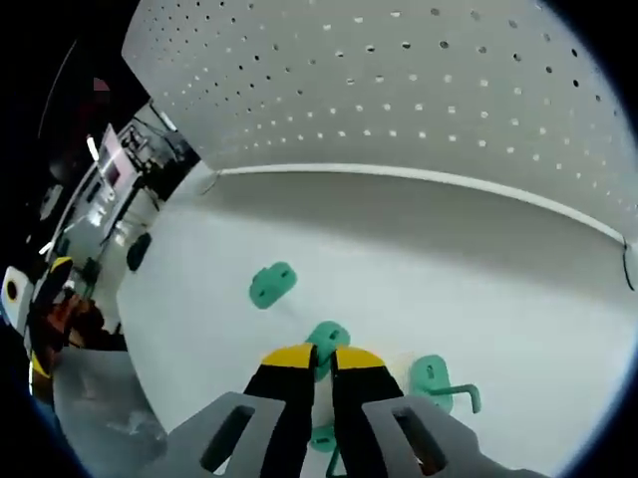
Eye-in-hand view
What's the depth of the plate @ (399, 90) in this frame (cm)? 12 cm
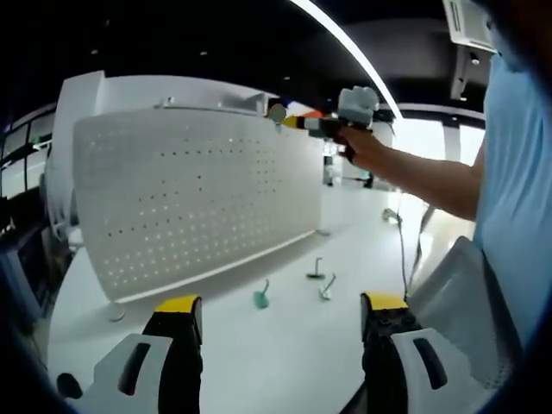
What's the depth of the white perforated mounting plate @ (189, 198) in this frame (cm)? 34 cm
